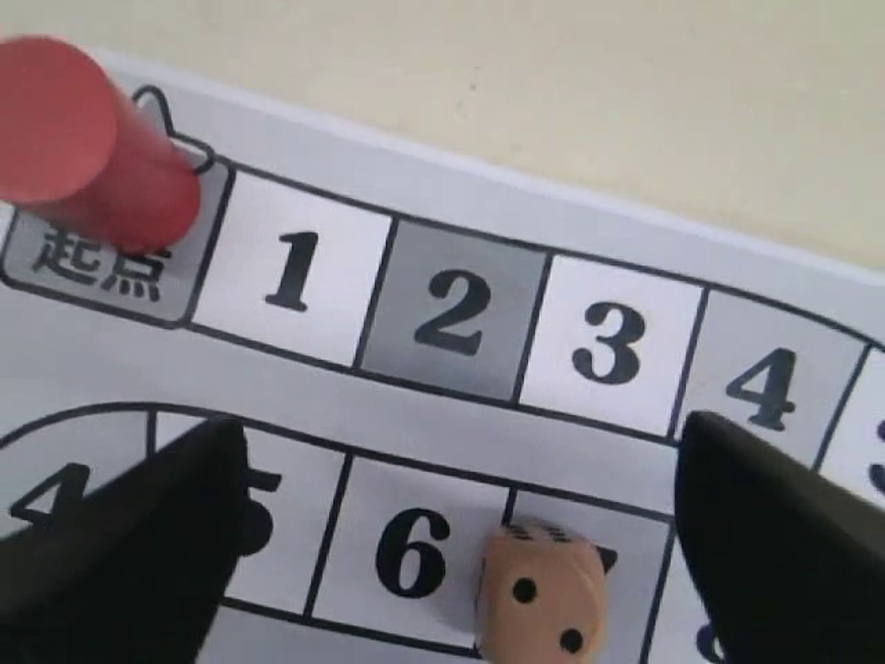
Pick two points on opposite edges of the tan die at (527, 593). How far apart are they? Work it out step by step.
Actual size ≈ 3.0 cm
Opposite edges: (480, 593), (606, 593)
Size in the image = 606 - 480 = 126 px
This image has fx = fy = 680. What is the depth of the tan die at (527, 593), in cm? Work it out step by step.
Distance from the camera = focal length · actual size / size in the image = 680 · 3.0 / 126 = 16.2 cm
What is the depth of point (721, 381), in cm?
19.7
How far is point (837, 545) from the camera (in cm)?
7.5
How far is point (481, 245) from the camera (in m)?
0.196
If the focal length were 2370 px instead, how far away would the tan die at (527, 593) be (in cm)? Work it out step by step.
Distance from the camera = focal length · actual size / size in the image = 2370 · 3.0 / 126 = 56.4 cm
